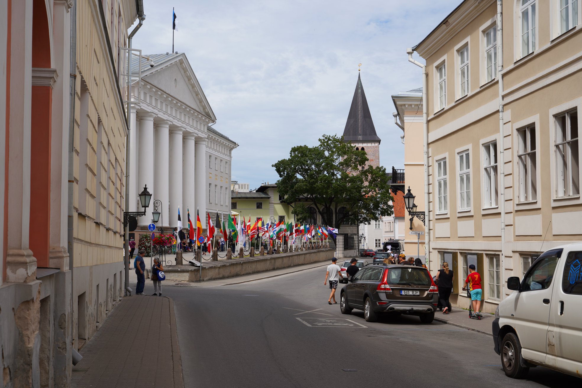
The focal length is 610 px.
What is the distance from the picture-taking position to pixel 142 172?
5525cm

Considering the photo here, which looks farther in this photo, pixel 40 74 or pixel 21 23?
pixel 40 74

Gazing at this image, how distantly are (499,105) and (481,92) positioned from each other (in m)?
1.60

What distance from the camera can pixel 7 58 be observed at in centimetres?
536

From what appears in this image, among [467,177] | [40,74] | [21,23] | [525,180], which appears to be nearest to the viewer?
[21,23]

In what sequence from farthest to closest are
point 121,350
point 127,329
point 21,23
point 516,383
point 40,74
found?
point 127,329, point 121,350, point 516,383, point 40,74, point 21,23

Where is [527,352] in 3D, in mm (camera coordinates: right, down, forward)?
(3369, 2255, 8688)

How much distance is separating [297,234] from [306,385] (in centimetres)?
5172

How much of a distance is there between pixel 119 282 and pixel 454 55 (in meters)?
14.2

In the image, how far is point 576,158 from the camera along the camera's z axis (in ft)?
46.9

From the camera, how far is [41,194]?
24.2ft

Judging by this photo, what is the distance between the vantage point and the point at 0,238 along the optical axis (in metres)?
4.95

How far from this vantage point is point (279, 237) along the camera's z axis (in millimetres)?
54312

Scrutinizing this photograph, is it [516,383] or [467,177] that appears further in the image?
[467,177]

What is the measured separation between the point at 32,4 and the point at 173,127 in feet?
185

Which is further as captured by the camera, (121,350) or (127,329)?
(127,329)

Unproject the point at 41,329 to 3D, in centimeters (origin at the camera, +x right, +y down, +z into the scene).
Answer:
(-269, 147, 657)

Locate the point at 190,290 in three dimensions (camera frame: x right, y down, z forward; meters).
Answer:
(-4.71, 4.52, 28.41)

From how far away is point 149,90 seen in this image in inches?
2157

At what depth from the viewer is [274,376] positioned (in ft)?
30.2

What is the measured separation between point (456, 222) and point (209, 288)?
13.9 m

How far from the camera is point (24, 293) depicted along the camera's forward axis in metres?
5.51

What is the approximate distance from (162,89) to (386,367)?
51.6 metres
